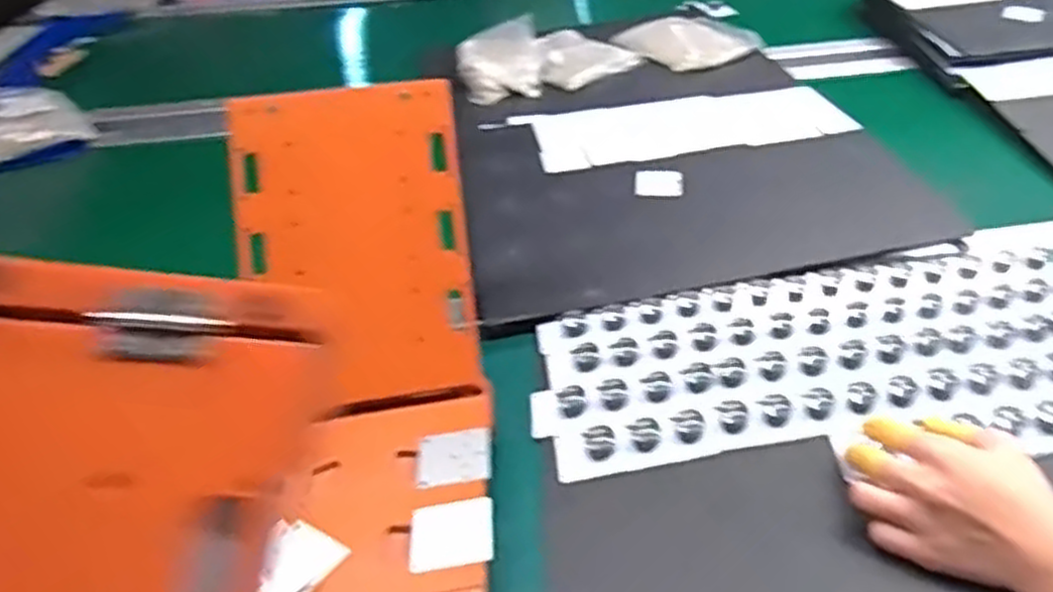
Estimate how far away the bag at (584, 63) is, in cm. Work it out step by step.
Edges: (542, 69), (643, 59)
Physical size ≈ 15.2 cm
Size in pixels = √((643 - 542)² + (69 - 59)²) = 101 px
Focal length ≈ 790 px
Distance from the camera = focal length × physical size / size in pixels = 790 × 15.2 / 101 = 118.9 cm
